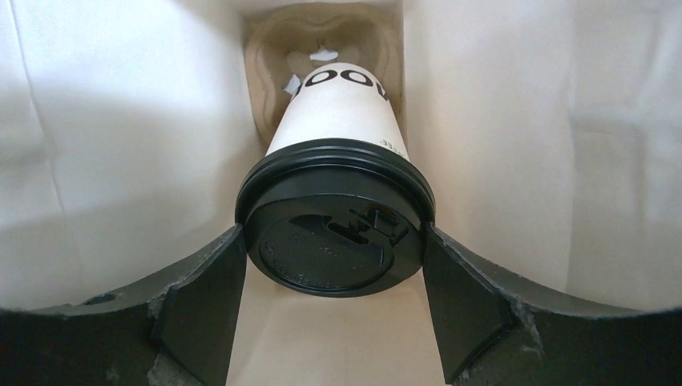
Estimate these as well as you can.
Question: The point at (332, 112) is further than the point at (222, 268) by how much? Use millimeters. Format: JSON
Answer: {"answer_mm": 52}

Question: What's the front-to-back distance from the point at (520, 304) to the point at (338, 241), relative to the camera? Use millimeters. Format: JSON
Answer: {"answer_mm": 67}

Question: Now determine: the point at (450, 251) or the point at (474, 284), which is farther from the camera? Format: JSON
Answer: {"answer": "point at (450, 251)"}

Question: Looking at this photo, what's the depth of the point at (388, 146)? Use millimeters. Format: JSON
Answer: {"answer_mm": 145}

